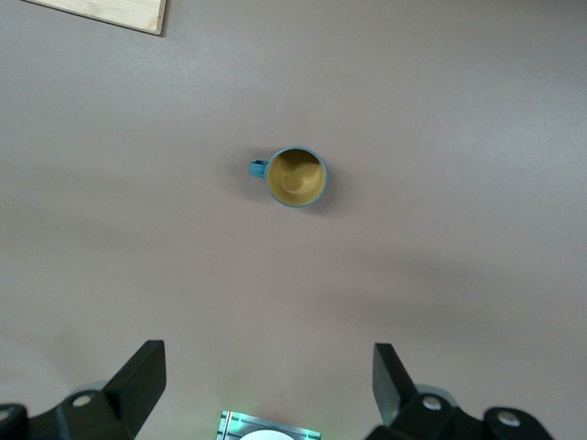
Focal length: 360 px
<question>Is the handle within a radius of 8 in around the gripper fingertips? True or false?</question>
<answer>false</answer>
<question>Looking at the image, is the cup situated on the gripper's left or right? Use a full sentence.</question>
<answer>Measured against the claw, the cup lies right.</answer>
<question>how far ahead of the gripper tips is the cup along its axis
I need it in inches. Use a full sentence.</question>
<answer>The fingertips would come level with the cup after a forward move of 16.4 in.</answer>
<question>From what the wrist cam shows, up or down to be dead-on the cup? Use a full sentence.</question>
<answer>Pointing the TCP at the cup means moving it in the image up.</answer>
